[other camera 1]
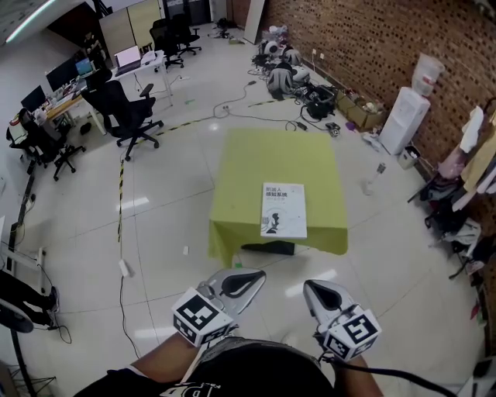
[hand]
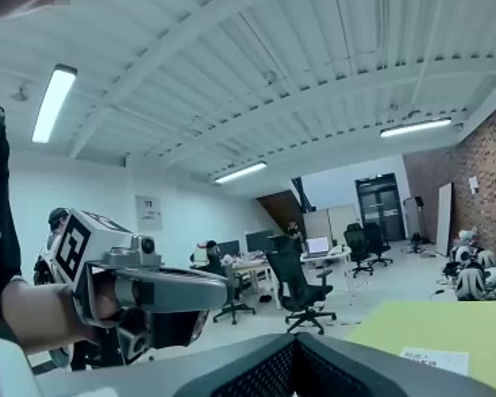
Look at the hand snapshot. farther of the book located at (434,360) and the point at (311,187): The point at (311,187).
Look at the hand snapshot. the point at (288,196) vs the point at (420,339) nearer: The point at (420,339).
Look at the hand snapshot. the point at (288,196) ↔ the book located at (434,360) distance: 5.15 m.
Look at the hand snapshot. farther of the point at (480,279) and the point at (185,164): The point at (185,164).
